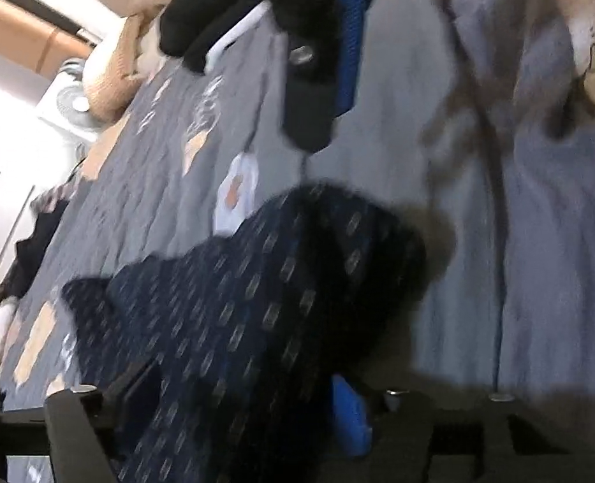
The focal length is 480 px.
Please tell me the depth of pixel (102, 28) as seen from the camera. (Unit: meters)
1.760 m
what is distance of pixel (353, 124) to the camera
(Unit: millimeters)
227 mm
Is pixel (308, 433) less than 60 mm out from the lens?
No
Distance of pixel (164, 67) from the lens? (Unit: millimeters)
932 mm
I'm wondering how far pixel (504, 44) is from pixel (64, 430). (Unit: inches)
8.6 in
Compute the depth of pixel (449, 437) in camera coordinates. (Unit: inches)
3.7 in
